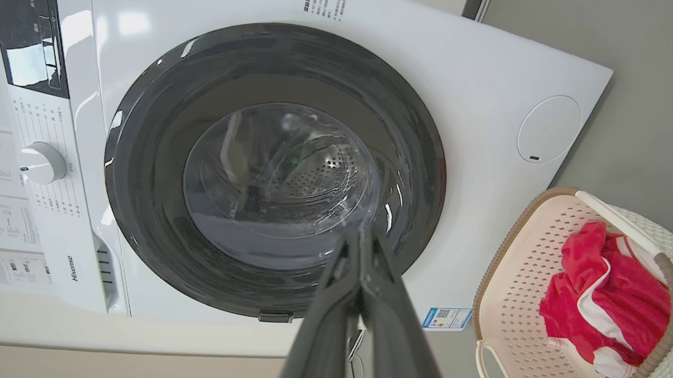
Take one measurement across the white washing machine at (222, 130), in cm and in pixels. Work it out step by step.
True size ≈ 79.8 cm
Opposite edges: (17, 125), (573, 141)
Apparent size = sqrt((573 - 17)^2 + (141 - 125)^2) = 556 px
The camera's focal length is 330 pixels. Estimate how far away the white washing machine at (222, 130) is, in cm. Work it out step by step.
Depth = focal length * true size / apparent size = 330 * 79.8 / 556 = 47.4 cm
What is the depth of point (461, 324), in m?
0.723
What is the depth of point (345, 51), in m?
0.386
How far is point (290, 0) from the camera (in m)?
0.372
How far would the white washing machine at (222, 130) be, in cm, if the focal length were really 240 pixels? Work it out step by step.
Depth = focal length * true size / apparent size = 240 * 79.8 / 556 = 34.4 cm
